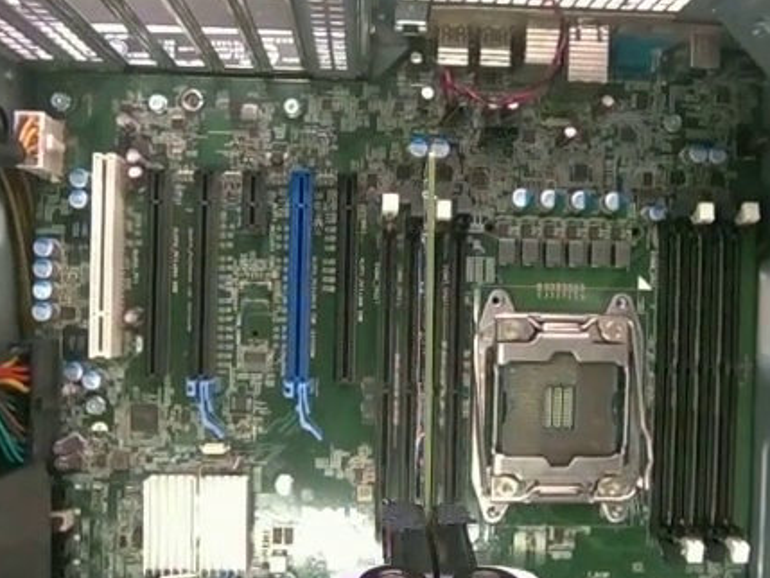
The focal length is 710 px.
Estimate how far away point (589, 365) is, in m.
0.31
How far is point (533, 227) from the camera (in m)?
0.31
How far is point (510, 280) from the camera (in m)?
0.31
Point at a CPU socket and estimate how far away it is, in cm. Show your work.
Location: (562, 435)
Edge pixels: (561, 315), (561, 501)
Span in the image = 501 − 315 = 186 px
Real span ≈ 8.3 cm
Distance from the camera = focal length × real span ÷ span in the image = 710 × 8.3 ÷ 186 = 31.7 cm
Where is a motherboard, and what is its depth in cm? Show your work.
Location: (331, 300)
Edge pixels: (65, 362), (752, 332)
Span in the image = √((752 − 65)² + (362 − 332)²) = 688 px
Real span ≈ 30.4 cm
Distance from the camera = focal length × real span ÷ span in the image = 710 × 30.4 ÷ 688 = 31.4 cm
